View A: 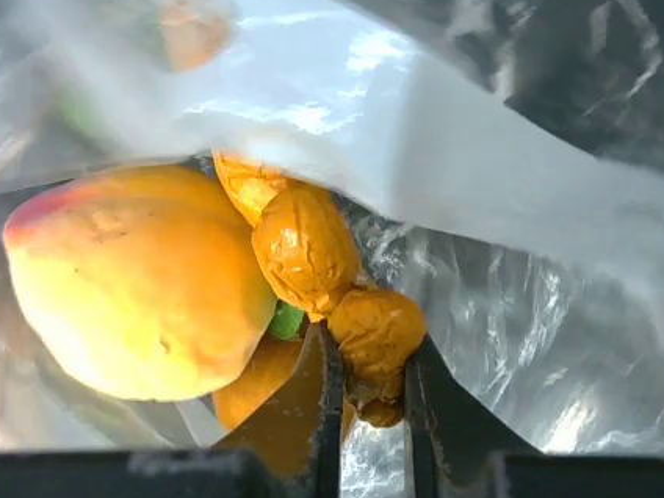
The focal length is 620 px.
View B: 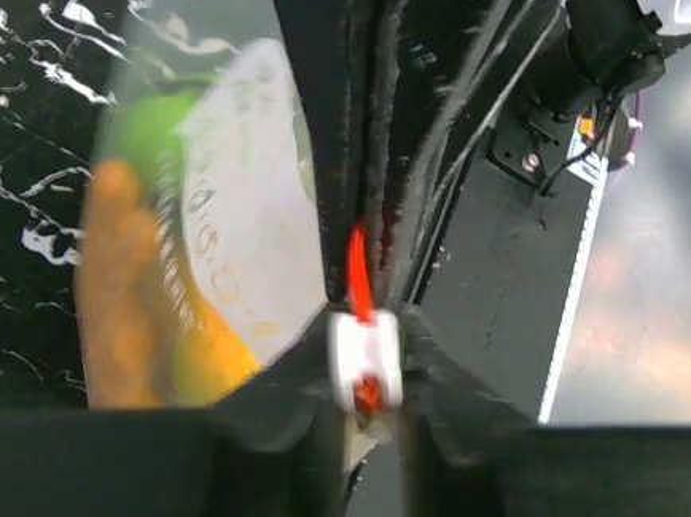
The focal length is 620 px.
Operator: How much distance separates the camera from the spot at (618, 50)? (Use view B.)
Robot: Approx. 0.420 m.
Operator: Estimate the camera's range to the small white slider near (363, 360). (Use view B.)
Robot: Approx. 0.104 m.
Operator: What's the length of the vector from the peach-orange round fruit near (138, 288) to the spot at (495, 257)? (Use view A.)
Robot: Approx. 0.111 m.
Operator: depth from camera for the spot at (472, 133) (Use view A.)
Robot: Approx. 0.175 m.
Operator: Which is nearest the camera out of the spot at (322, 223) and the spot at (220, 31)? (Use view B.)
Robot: The spot at (322, 223).
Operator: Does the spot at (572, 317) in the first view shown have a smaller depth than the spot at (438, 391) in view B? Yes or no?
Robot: No.
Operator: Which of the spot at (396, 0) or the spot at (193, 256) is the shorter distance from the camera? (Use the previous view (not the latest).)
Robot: The spot at (193, 256).
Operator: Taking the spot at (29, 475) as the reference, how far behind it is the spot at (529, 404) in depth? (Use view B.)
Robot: Approx. 0.424 m.
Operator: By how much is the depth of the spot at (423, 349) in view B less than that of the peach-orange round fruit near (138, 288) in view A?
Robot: 0.048 m.
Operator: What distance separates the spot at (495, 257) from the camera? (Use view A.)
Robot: Approx. 0.201 m.
